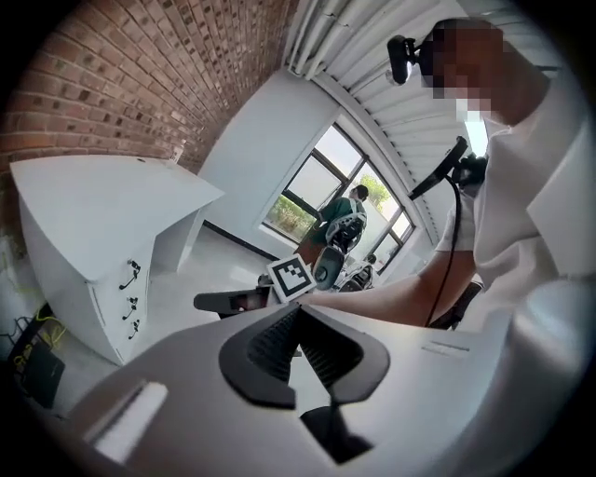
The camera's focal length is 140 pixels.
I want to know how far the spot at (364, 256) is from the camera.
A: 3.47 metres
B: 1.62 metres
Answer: A
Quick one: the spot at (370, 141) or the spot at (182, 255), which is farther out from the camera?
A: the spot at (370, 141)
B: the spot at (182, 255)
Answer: A
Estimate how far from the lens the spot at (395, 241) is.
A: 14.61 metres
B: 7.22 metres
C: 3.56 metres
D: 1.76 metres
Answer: C
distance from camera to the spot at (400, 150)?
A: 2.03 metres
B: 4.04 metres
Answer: A
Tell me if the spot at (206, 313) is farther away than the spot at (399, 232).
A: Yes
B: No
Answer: B
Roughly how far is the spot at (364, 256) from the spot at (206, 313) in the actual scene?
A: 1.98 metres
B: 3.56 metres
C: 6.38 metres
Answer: B
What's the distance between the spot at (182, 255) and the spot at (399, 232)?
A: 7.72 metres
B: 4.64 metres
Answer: B
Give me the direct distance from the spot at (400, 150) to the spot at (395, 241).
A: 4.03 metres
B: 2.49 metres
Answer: B
